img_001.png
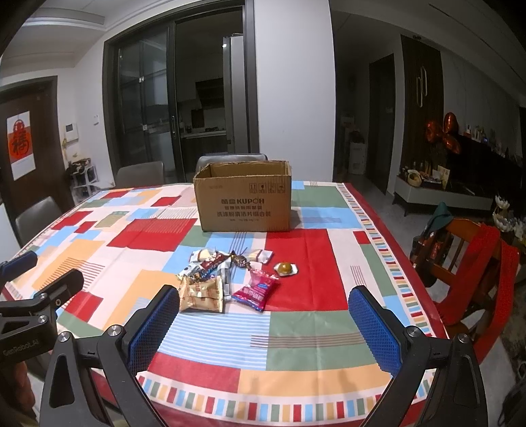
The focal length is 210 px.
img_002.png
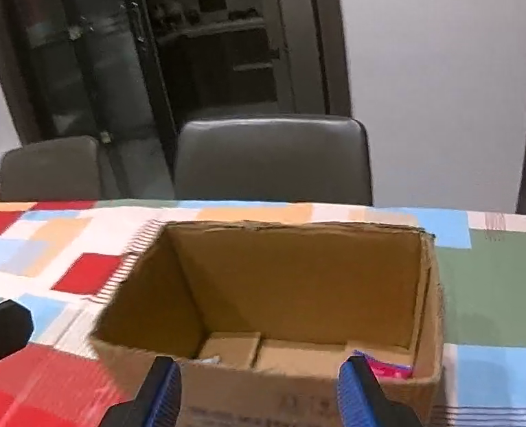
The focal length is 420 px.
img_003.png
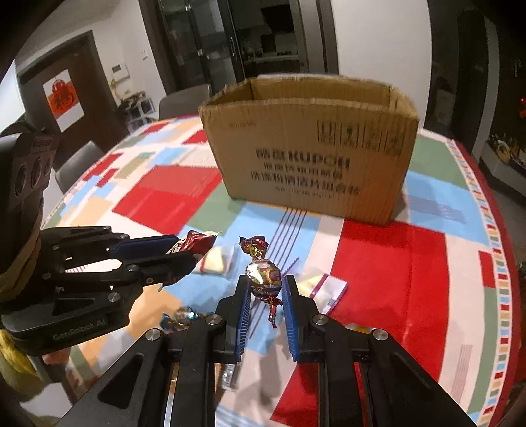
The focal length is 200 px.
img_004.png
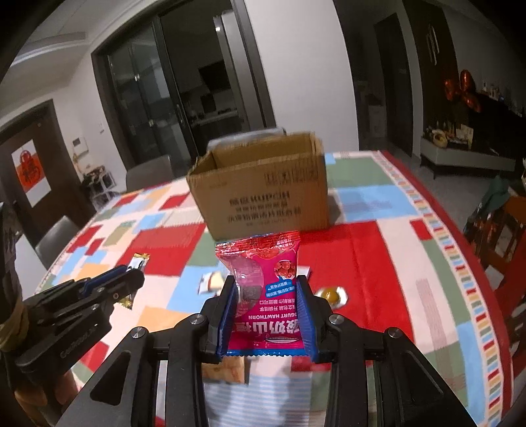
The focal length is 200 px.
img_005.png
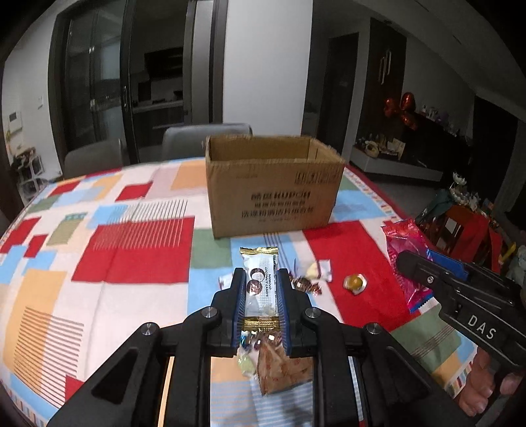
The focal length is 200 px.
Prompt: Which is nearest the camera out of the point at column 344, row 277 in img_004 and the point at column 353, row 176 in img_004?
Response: the point at column 344, row 277 in img_004

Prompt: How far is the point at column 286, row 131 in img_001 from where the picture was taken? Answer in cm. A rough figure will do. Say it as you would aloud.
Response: one hundred fifty centimetres

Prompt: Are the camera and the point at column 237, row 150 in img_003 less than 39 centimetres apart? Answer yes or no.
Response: yes

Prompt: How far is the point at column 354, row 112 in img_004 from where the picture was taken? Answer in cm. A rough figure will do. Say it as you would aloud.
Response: one hundred sixteen centimetres

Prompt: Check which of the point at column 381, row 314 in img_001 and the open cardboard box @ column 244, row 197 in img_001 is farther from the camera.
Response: the open cardboard box @ column 244, row 197 in img_001

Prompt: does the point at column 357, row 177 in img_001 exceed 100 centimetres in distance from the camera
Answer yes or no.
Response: yes

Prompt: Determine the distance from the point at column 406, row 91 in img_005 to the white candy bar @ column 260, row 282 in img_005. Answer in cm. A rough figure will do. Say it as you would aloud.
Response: three hundred twenty-three centimetres

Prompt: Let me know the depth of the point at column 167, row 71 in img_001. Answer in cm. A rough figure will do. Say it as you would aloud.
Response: one hundred thirty-nine centimetres

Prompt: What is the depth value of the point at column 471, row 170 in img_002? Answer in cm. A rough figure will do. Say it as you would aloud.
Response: one hundred thirty-one centimetres

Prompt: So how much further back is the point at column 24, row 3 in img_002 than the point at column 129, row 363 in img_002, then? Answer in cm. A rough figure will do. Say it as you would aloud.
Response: one hundred twenty-eight centimetres

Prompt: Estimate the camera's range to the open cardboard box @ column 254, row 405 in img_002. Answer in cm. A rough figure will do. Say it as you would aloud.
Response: twenty-five centimetres

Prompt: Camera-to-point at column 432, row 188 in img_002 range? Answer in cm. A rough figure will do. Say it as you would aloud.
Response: one hundred thirty-nine centimetres

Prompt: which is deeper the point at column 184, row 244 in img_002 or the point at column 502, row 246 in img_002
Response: the point at column 502, row 246 in img_002

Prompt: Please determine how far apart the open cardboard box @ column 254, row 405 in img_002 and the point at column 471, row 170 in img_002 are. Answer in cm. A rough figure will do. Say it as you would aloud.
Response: one hundred thirty centimetres

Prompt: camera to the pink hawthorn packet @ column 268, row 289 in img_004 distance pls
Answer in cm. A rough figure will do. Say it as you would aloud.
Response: eleven centimetres

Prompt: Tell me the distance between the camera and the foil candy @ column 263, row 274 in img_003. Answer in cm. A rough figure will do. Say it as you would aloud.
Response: twelve centimetres

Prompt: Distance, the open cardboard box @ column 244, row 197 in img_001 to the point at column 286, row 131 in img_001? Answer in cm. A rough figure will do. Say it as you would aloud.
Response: one hundred twenty centimetres

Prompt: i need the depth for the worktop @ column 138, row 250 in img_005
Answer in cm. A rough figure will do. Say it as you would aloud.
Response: thirty-three centimetres

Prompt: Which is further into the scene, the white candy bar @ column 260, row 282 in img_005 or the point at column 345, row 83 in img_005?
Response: the point at column 345, row 83 in img_005

